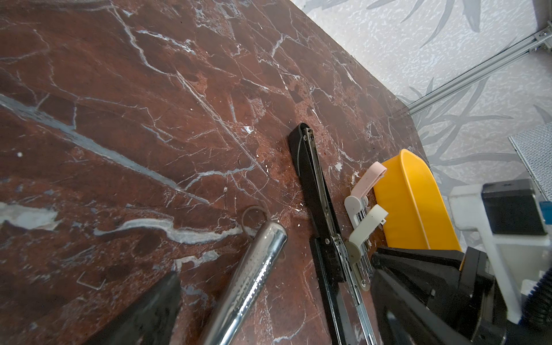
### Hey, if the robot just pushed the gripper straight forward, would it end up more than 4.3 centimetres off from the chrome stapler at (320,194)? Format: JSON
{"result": true}

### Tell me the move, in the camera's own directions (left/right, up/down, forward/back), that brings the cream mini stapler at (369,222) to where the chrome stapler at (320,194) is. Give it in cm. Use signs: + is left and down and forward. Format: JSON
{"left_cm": 5.7, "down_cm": -3.0, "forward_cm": 0.7}

